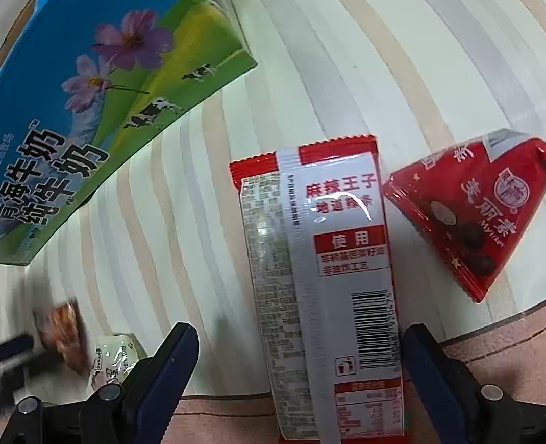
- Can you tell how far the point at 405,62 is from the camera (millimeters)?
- about 123 millimeters
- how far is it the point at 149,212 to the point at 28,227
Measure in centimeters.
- about 14.6 centimeters
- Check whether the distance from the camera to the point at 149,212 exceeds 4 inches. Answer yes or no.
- yes
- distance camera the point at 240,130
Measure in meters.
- about 0.160 meters
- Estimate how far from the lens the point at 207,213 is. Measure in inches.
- about 6.4 inches
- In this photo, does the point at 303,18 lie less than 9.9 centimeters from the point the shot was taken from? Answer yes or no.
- no
